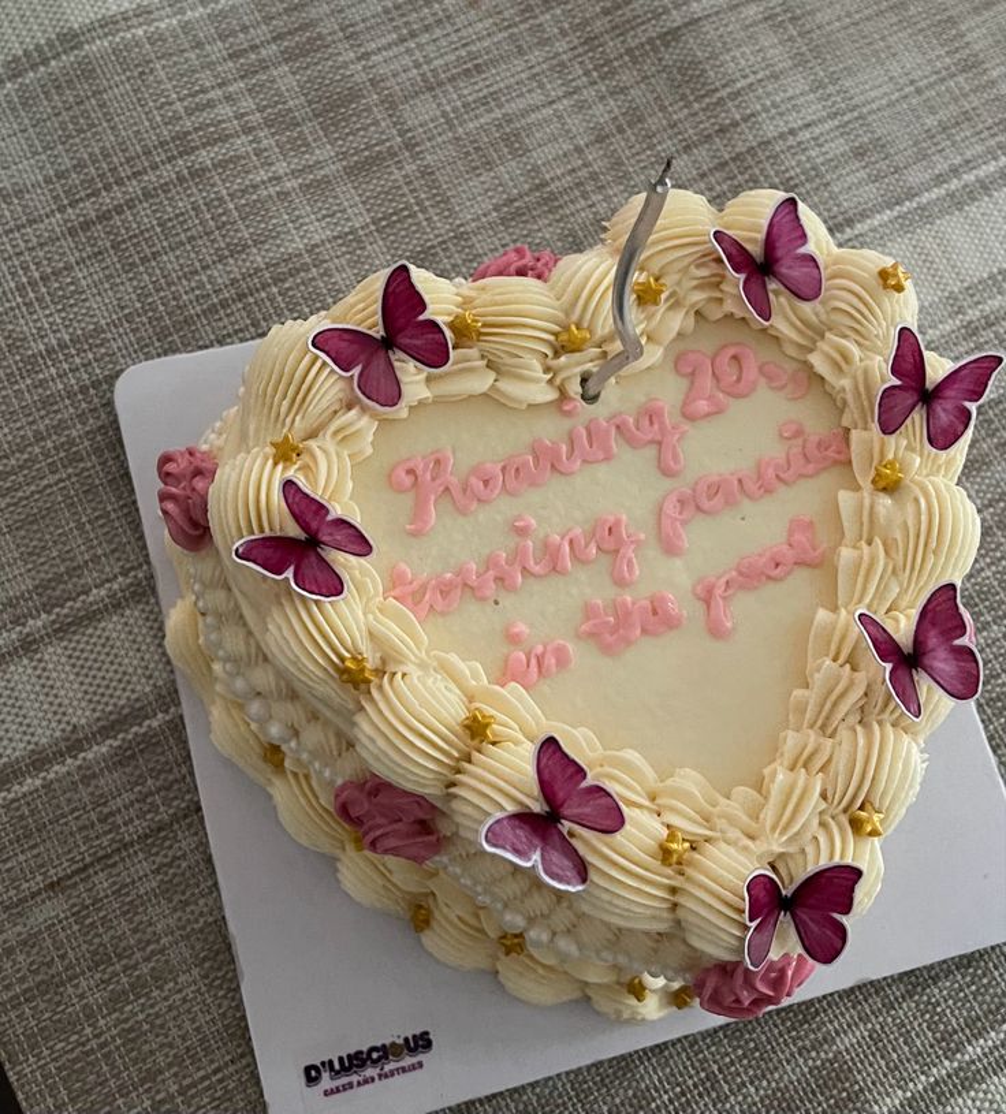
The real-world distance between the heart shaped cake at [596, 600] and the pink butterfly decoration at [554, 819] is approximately 6 cm.
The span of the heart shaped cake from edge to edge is 21 cm.
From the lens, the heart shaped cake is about 53 cm away.
